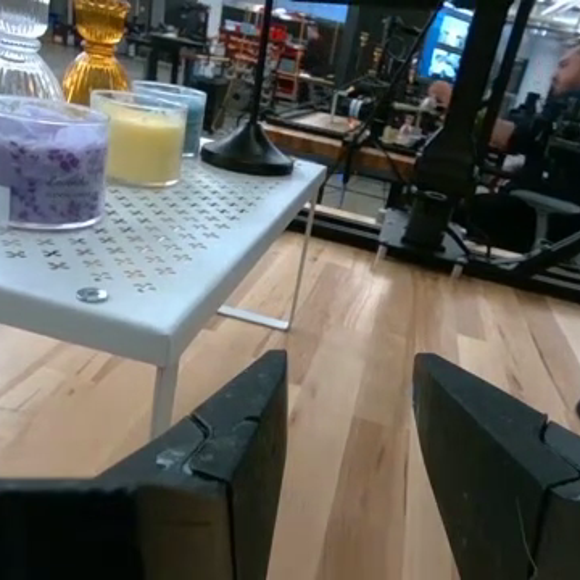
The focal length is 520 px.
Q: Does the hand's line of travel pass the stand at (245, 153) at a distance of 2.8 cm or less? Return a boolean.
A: false
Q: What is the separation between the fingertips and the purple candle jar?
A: 17.2 cm
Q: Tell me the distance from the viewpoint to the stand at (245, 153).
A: 38.2 cm
